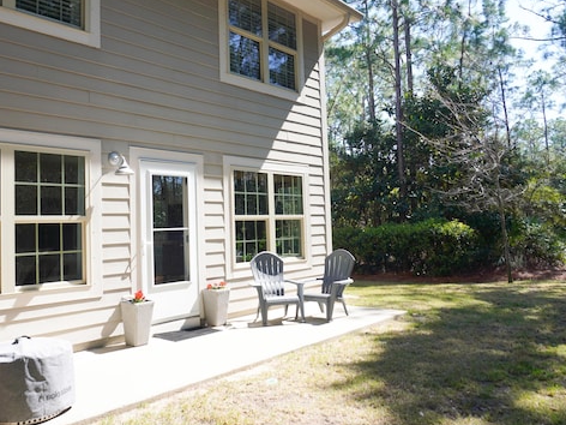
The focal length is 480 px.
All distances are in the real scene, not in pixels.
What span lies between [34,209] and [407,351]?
12.2ft

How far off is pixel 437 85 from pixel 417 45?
3.70 metres

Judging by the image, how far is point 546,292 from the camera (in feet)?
26.2

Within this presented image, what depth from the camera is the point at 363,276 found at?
12.0 metres

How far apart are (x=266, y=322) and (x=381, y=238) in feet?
21.1

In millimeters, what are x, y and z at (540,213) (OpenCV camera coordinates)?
(5956, 7, 11147)

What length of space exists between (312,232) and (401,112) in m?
7.22

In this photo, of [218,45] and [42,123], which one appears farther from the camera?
[218,45]

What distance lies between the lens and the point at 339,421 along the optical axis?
9.99 feet

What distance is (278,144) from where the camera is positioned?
22.8ft

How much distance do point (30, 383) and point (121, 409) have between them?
60 centimetres

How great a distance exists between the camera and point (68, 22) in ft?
15.3

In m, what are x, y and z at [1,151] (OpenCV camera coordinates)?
(-2.43, -0.52, 4.10)

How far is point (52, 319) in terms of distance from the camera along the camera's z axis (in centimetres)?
434

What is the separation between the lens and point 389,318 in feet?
19.9

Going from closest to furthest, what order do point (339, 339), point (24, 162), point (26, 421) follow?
point (26, 421), point (24, 162), point (339, 339)

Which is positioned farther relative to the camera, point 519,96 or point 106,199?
point 519,96

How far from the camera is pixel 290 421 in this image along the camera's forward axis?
9.96ft

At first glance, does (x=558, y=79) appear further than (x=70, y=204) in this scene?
Yes

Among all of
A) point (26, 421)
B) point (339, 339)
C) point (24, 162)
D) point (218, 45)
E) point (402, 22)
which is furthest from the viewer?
point (402, 22)

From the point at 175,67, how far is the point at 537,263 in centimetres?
915

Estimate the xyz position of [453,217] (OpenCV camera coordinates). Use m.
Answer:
(4.17, 0.12, 11.72)

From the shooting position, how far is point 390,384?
369 cm
